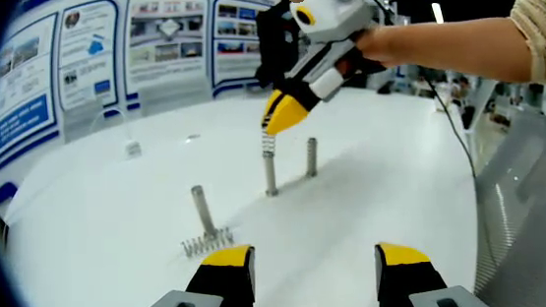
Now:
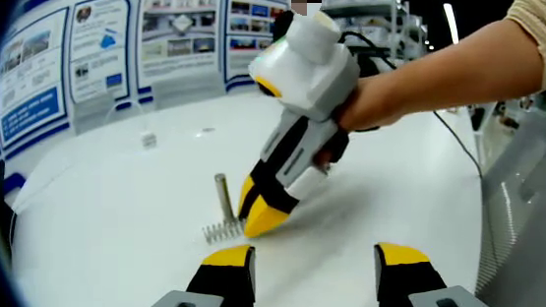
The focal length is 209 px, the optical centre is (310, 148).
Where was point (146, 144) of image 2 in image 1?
[130, 153]
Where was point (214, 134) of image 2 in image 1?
[200, 141]
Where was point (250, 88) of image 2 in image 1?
[237, 92]
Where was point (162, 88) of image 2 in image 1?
[150, 94]
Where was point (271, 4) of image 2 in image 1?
[258, 7]
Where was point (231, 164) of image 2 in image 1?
[215, 173]
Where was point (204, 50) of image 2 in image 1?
[191, 55]
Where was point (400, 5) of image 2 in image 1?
[388, 5]
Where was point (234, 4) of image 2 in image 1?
[221, 7]
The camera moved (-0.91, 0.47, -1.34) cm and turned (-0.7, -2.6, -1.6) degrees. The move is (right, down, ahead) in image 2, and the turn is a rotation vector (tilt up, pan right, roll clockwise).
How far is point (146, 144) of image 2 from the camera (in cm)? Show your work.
In image 1: (130, 153)
Lens distortion: too large to triangulate
Estimated depth ~ 35.9 cm
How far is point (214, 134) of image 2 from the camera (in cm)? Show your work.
In image 1: (200, 141)
Lens distortion: too large to triangulate
Estimated depth ~ 47.7 cm
